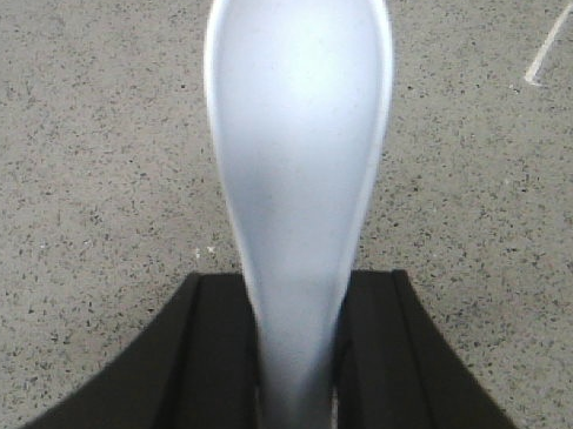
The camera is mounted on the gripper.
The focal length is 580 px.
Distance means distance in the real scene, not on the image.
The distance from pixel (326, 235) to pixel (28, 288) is 27.7 centimeters.
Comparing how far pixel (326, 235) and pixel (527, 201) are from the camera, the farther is pixel (527, 201).
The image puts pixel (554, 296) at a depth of 31.8 centimeters.
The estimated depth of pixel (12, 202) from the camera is 34.8 centimeters.
